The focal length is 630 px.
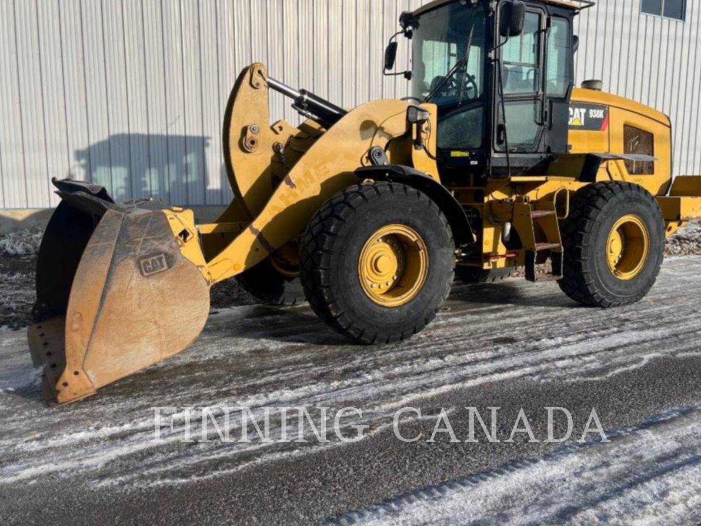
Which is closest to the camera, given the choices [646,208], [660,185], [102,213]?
[102,213]

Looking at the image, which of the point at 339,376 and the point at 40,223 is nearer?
the point at 339,376

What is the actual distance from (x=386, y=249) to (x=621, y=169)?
341 cm

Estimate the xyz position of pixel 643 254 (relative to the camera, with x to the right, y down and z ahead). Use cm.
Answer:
(281, -8, 600)

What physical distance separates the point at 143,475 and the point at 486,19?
4443 mm

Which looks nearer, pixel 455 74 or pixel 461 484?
pixel 461 484

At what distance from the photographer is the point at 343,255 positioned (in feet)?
14.0

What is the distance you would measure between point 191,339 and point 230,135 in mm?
1739

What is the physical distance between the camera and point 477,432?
3.18 m

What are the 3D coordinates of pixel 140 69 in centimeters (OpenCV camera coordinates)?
(-329, -303, 996)

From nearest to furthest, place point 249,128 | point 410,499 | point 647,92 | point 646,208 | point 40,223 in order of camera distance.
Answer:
point 410,499 → point 249,128 → point 646,208 → point 40,223 → point 647,92

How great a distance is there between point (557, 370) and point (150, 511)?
2664mm

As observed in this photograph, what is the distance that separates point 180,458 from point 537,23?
4.75 metres

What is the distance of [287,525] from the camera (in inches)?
94.5

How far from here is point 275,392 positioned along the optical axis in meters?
3.70

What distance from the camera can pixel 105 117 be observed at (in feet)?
32.4

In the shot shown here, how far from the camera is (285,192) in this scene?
14.8 ft

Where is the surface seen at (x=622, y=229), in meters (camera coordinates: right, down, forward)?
(2.62, -0.33, 6.04)

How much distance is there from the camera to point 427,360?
14.0ft

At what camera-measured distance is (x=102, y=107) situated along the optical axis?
9822mm

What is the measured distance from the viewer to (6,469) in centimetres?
284

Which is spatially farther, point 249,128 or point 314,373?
point 249,128

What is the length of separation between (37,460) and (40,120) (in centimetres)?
794
